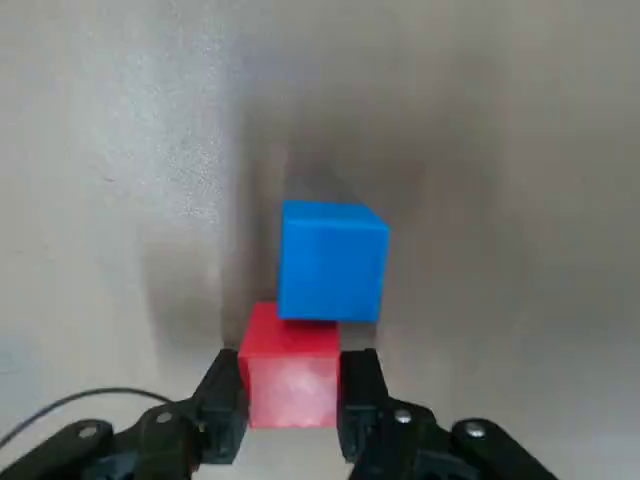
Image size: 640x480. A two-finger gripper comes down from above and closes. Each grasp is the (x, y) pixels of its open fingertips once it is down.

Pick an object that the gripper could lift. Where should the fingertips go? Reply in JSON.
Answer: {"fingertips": [[250, 245], [394, 255]]}

